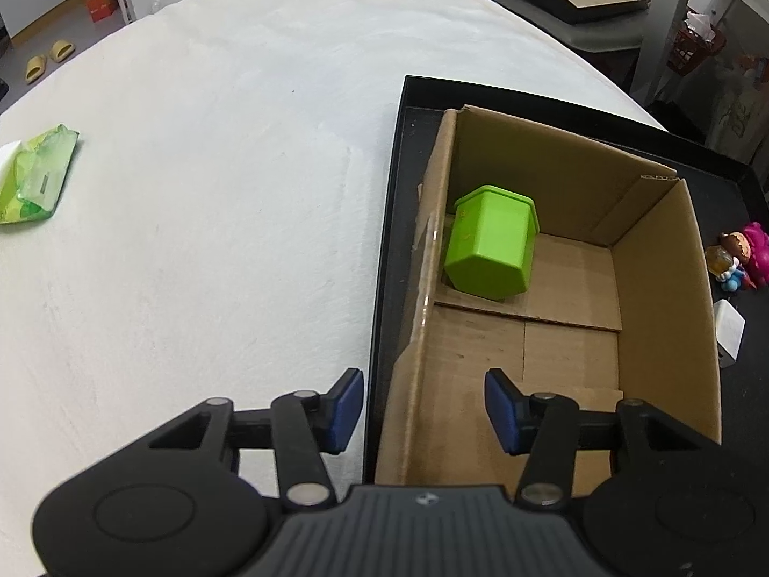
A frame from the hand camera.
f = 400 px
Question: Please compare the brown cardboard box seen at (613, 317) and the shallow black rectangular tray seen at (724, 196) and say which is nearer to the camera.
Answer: The brown cardboard box is closer to the camera.

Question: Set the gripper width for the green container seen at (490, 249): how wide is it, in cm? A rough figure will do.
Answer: Around 5 cm, I'd say.

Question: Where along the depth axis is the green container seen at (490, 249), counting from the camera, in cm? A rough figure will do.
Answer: I'd say 21 cm.

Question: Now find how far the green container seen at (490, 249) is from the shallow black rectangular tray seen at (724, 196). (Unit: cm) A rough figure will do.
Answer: ~34 cm

